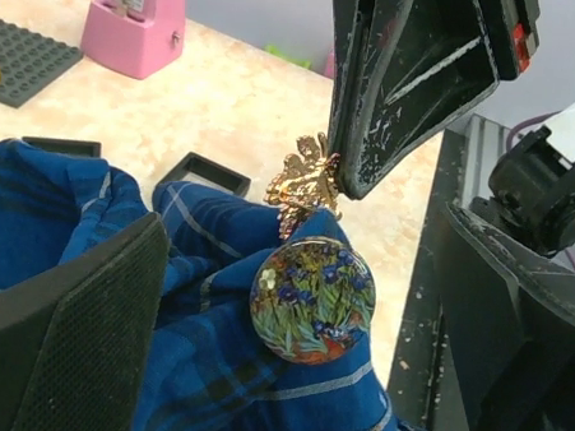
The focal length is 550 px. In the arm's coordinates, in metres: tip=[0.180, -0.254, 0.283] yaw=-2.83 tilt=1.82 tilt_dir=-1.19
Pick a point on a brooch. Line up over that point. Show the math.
Brooch: at (312, 282)
Spot straight below the gripper: (266, 340)
Offset right in the image ≈ 0.011 m
Offset up in the image ≈ 0.011 m
Image right, in the arm's axes = (cos(yaw), sin(yaw)) = (cos(-2.83), sin(-2.83)) = (-0.952, -0.307)
Image up, in the arm's axes = (-sin(yaw), cos(yaw)) = (0.307, -0.952)
Move = offset right · image right + offset up · image up = 0.011 · (-0.952, -0.307) + 0.011 · (0.307, -0.952) = (-0.007, -0.014) m
New position = tip + move = (0.180, -0.254) + (-0.007, -0.014) = (0.173, -0.268) m
Length of the move = √((-0.007)² + (-0.014)²) = 0.016 m
Lined up already (within 0.02 m)? 0.016 < 0.02, so yes
